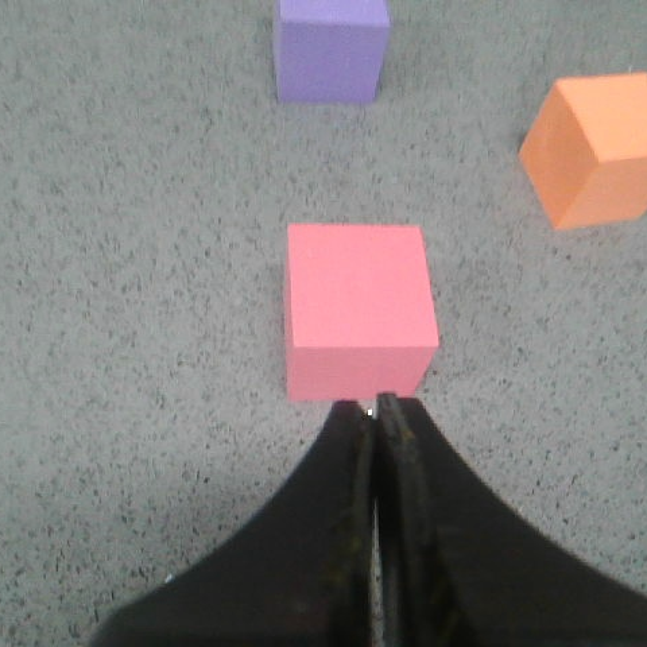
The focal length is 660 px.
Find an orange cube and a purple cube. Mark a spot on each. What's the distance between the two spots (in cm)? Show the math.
Orange cube: at (607, 142), depth ≈ 34.7 cm
Purple cube: at (328, 41), depth ≈ 37.5 cm
Offset in the image plane ≈ 16.1 cm
Depth offset = 37.5 − 34.7 = 2.8 cm
Straight-line distance = √(offset in the image plane² + depth offset²) = √(16.1² + 2.8²) = 16.3 cm
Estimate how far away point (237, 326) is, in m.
0.326
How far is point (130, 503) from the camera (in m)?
0.277
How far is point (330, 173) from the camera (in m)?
0.386
